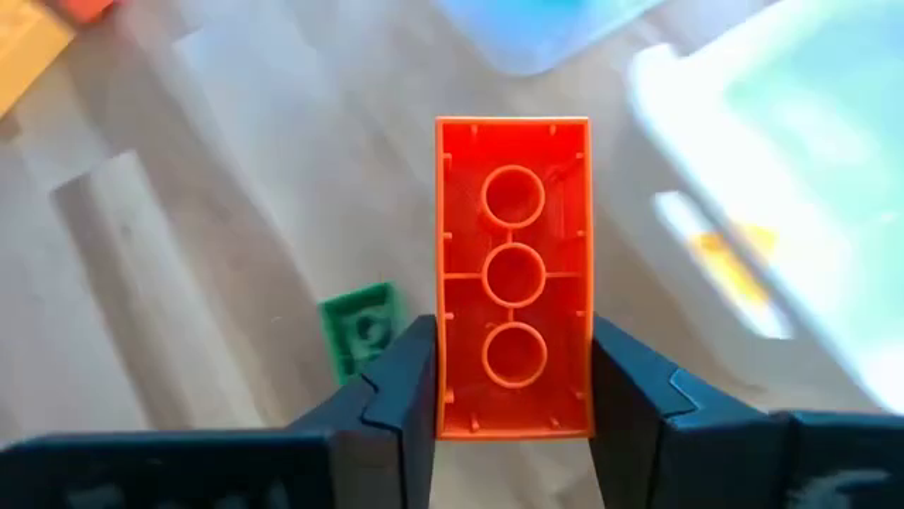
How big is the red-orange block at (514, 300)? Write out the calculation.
True size: about 6.3 cm
Endpoints: (514, 119), (514, 439)
Size in the image = 439 - 119 = 320 px
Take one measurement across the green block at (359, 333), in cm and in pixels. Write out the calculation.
True size: about 3.1 cm
Endpoints: (329, 343), (403, 319)
Size in the image = sqrt((403 - 329)^2 + (343 - 319)^2) = 78 px
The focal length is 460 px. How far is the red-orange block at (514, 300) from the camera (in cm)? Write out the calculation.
Distance from the camera = focal length * true size / size in the image = 460 * 6.3 / 320 = 9.1 cm
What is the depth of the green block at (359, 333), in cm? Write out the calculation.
Distance from the camera = focal length * true size / size in the image = 460 * 3.1 / 78 = 18.3 cm
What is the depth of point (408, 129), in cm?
23.5
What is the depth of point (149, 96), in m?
0.245
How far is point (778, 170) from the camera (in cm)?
22.1
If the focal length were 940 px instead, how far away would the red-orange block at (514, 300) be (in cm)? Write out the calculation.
Distance from the camera = focal length * true size / size in the image = 940 * 6.3 / 320 = 18.5 cm
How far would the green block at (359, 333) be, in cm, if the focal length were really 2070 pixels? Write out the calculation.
Distance from the camera = focal length * true size / size in the image = 2070 * 3.1 / 78 = 82.3 cm
